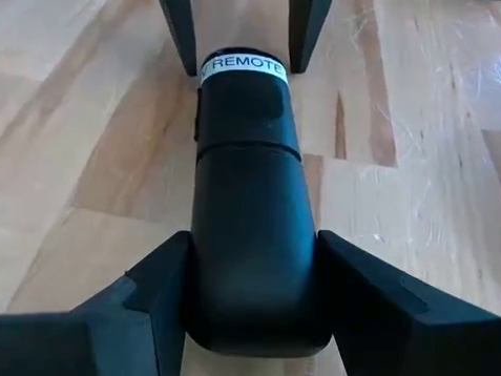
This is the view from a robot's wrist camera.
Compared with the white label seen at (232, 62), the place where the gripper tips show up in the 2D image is lower.
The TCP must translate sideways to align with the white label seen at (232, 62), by 0.9 cm left.
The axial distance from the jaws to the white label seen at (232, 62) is 6.3 cm.
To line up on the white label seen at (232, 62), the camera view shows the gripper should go up.
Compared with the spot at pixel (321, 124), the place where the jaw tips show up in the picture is lower.
